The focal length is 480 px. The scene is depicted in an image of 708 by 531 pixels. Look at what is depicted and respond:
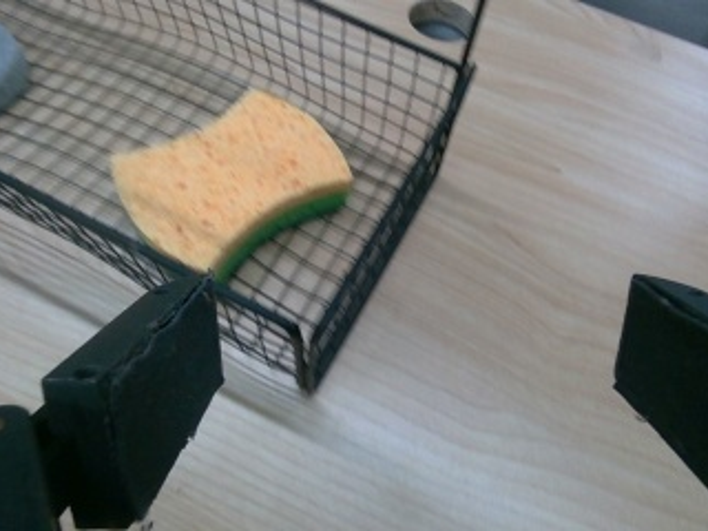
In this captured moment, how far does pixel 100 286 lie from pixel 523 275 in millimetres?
205

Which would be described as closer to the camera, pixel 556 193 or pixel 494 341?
pixel 494 341

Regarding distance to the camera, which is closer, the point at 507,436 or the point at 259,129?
the point at 507,436

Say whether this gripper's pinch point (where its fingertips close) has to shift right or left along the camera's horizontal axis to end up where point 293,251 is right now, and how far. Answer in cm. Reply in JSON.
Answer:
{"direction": "left", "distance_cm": 4.4}

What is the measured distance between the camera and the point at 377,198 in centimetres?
26.1

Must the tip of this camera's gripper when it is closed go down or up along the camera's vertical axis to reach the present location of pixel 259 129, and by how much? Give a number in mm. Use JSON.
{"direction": "up", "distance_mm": 74}

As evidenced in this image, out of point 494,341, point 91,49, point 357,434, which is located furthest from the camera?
point 91,49

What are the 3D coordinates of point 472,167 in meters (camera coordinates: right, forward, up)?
(0.070, 0.279, 0.058)

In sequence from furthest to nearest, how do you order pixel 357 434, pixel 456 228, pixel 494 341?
pixel 456 228 > pixel 494 341 > pixel 357 434

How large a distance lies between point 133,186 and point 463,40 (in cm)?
24.5

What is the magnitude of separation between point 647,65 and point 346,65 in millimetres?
221

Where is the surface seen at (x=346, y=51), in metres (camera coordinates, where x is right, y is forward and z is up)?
(-0.005, 0.317, 0.141)

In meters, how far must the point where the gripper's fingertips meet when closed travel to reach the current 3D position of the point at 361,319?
0.118

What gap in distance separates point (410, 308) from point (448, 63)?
0.113 m

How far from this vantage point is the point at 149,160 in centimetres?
22.7

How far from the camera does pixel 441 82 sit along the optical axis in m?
0.313

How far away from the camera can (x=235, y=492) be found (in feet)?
0.624

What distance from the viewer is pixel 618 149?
295 millimetres

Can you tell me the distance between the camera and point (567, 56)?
33.6 cm

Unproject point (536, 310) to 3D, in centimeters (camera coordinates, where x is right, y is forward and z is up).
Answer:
(9.1, 23.5, -2.3)

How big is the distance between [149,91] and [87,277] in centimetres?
12.3

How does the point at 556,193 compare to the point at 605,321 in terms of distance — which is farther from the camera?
the point at 556,193

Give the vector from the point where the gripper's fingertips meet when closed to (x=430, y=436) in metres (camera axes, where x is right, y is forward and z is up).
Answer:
(0.018, 0.092, -0.067)

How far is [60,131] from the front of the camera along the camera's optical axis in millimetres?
268

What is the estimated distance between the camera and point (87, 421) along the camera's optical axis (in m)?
0.061

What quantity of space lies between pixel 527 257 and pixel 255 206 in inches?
5.57

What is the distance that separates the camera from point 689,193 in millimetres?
281
